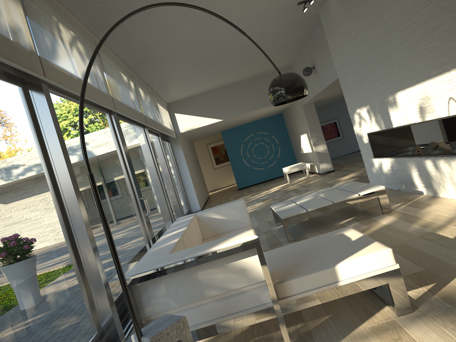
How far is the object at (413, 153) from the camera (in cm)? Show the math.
Edges: (405, 153), (419, 152)
Physical span ≈ 19.7 cm
Span in the image = √((419 - 405)² + (153 - 152)²) = 14 px
Focal length ≈ 390 px
Distance from the camera = focal length · physical span / span in the image = 390 · 19.7 / 14 = 548.8 cm
